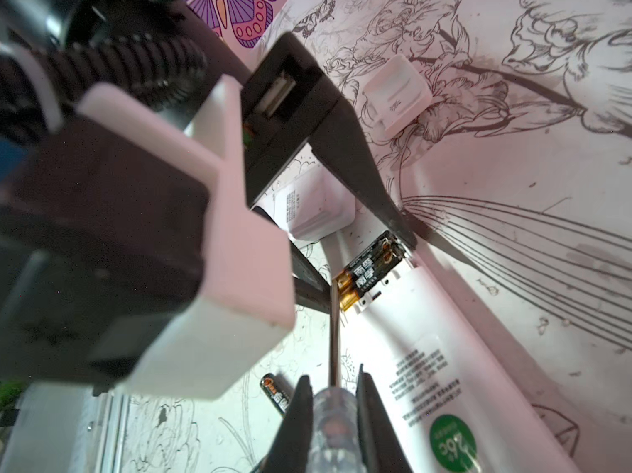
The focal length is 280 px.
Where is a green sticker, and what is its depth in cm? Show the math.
Pixel: (452, 439)
Edge pixels: (433, 451), (473, 435)
Span in the image = √((473 - 433)² + (451 - 435)²) = 43 px
True span ≈ 1.5 cm
Distance = focal length · true span / span in the image = 280 · 1.5 / 43 = 9.8 cm
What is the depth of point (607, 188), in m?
0.110
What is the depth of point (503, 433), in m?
0.089
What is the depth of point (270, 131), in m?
0.107
